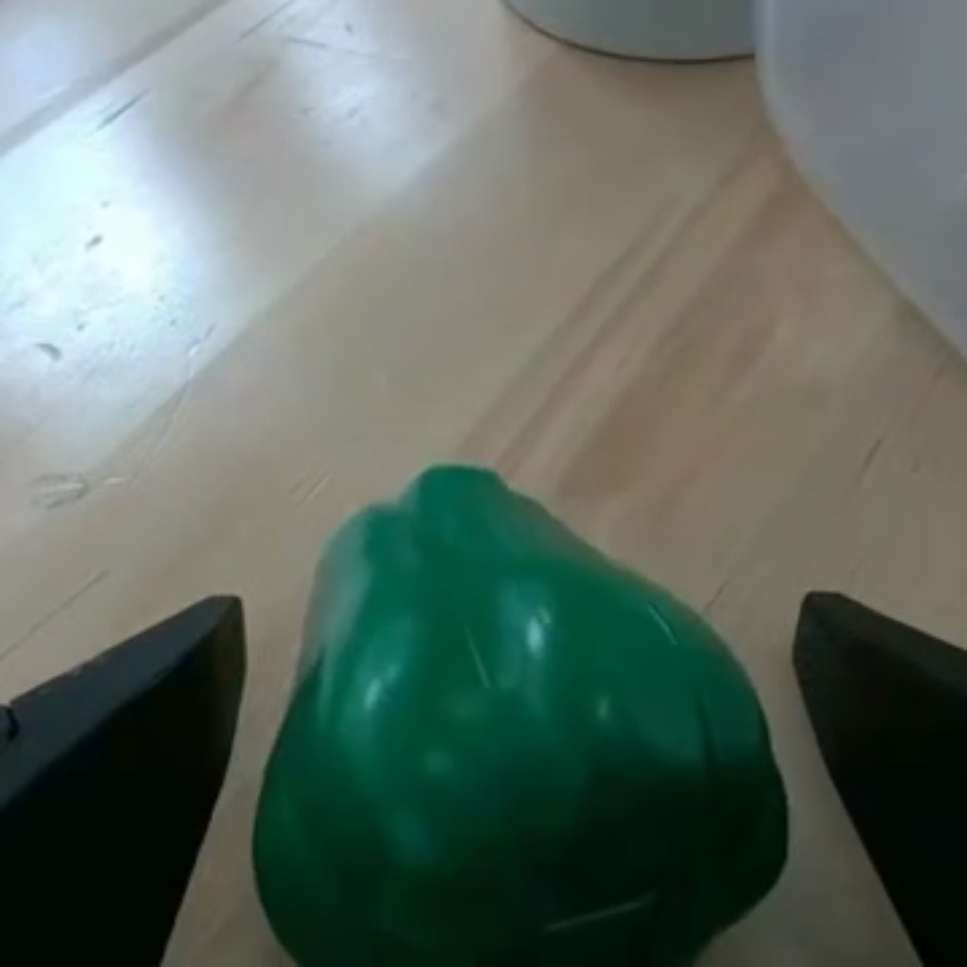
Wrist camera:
Q: Check the distance from my fingertips to the green toy pepper seen at column 517, row 726.
A: 0.040 meters.
